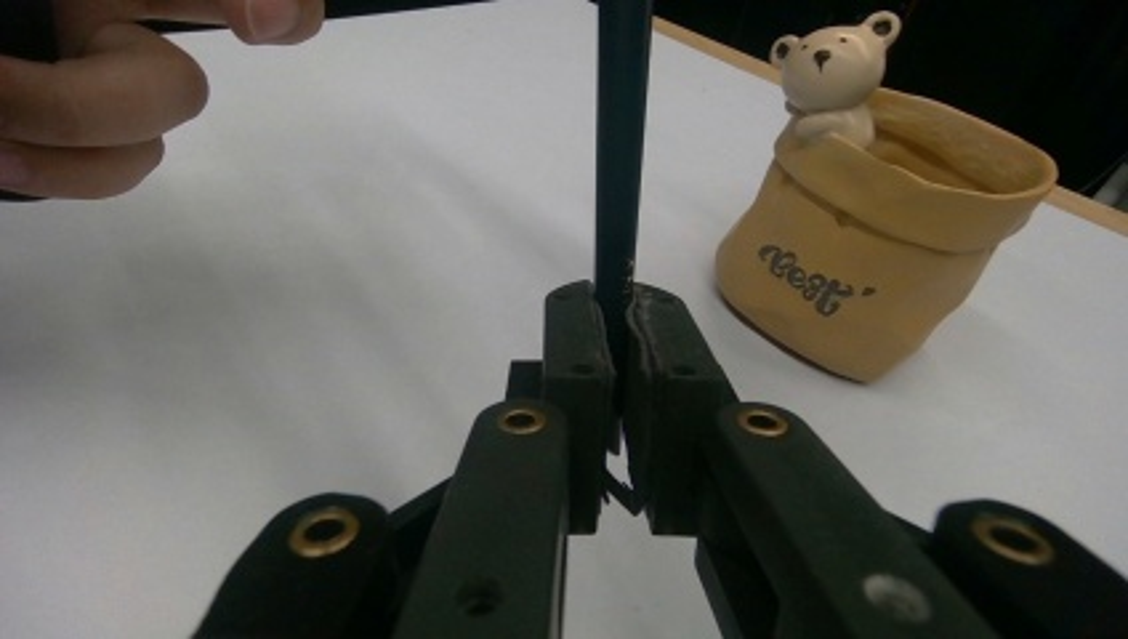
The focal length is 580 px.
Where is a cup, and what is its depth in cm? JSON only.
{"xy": [873, 262], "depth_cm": 17.4}
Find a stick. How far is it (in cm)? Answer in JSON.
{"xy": [621, 161], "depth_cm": 7.7}
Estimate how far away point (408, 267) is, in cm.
22.5
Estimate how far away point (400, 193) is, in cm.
26.2
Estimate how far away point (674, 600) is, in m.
0.143
